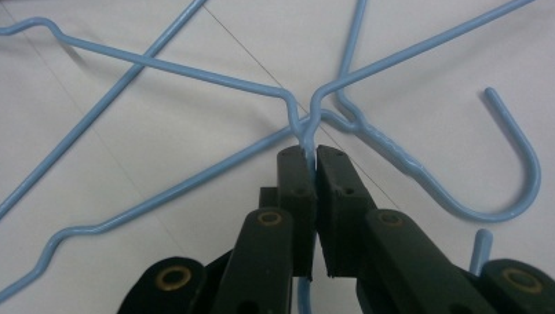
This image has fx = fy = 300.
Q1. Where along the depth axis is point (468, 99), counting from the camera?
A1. About 14.8 cm

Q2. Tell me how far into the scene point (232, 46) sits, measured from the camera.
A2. About 16.6 cm

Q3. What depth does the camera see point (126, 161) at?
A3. About 15.9 cm

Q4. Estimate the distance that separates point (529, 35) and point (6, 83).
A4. About 28.8 cm

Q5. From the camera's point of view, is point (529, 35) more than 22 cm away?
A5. No

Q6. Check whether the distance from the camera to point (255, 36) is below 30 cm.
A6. Yes

